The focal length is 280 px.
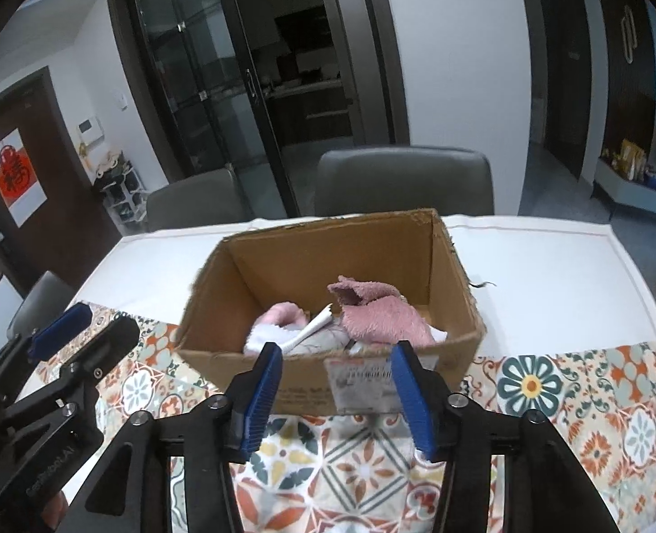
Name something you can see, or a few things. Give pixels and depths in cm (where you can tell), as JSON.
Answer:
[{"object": "patterned desk", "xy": [602, 397]}, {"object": "cardboard box", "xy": [314, 388], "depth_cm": 20.4}, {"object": "paler pink-and-white cloth", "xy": [278, 325]}]

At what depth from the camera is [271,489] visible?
8.49 inches

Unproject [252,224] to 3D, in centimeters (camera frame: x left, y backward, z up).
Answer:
(17.2, -60.9, 9.7)

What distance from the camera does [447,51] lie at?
31.41 inches

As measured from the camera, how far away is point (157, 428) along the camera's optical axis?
0.199 feet

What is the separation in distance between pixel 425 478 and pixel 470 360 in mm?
143

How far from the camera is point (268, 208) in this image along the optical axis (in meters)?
1.81

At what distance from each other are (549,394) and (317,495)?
0.27 metres

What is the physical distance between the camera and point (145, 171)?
5.244 feet

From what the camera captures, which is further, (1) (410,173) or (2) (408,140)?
(2) (408,140)

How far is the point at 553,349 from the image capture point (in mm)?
249

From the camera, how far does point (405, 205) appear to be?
0.53 m

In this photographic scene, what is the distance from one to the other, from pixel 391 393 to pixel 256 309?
212 mm

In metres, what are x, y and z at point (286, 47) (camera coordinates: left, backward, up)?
(0.542, -2.662, 2.767)

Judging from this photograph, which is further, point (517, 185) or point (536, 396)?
point (517, 185)

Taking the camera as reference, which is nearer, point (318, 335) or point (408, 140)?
point (318, 335)

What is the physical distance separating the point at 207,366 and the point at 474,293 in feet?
1.11

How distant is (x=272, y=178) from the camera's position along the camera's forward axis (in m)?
1.62
